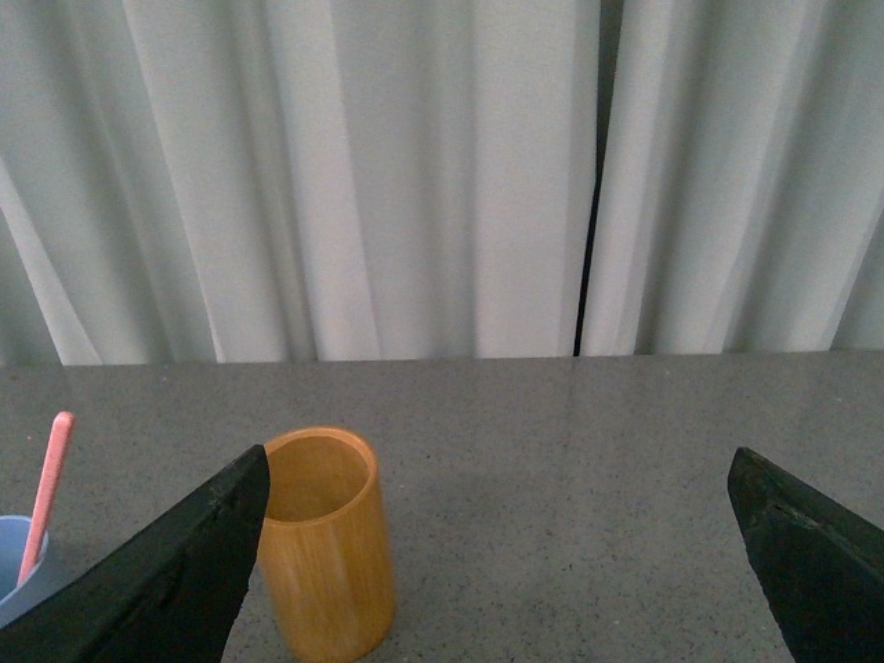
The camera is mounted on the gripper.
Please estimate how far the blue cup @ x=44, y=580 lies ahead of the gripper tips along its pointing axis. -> 11.5 cm
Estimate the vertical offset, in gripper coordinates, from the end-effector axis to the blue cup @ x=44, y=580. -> down: 19.5 cm
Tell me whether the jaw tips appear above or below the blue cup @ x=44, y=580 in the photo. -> above
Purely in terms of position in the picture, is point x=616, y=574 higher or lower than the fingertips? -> lower
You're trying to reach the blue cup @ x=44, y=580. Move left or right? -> left
